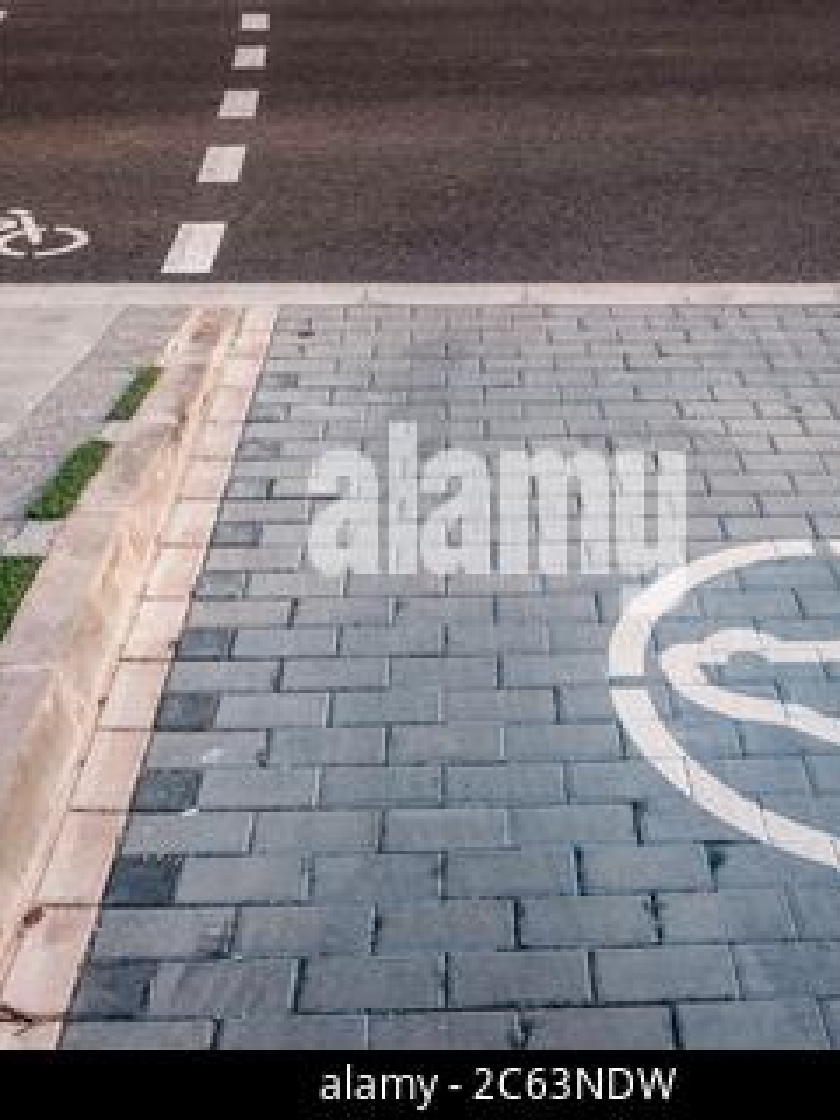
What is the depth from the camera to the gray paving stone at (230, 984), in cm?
382.4
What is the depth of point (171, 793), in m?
4.572
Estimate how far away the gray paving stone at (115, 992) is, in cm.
381.4
